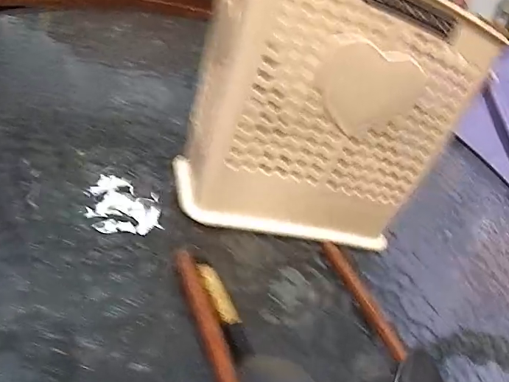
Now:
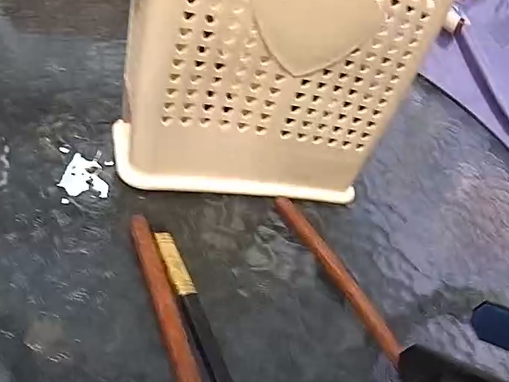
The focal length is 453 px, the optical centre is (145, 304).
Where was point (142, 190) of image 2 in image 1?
[203, 225]
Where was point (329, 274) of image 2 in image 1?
[363, 312]
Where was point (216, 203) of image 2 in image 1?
[263, 241]
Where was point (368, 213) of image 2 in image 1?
[396, 259]
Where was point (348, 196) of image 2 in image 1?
[381, 244]
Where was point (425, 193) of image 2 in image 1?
[448, 245]
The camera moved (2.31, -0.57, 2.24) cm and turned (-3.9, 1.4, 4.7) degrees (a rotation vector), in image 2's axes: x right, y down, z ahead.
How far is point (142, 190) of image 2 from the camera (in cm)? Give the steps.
Match in image 1: (203, 225)
Lens distortion: small
With the camera's turn undone = (203, 225) rotated by (3.9, -1.4, -4.7) degrees = (185, 189)
Shift in x = 185 − 142 = 43 px
Pixels from centre = 185 − 145 = 40 px
Depth = (focal length × move right − pixels from centre × move ahead) / shift = (453 × 2.31 − 40 × 2.24) / 43 = (1046.43 − 89.6) / 43 = 956.83 / 43 = 22.3 cm
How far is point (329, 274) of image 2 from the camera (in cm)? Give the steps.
Match in image 1: (363, 312)
Lens distortion: too large to triangulate
Depth ≈ 20.0 cm
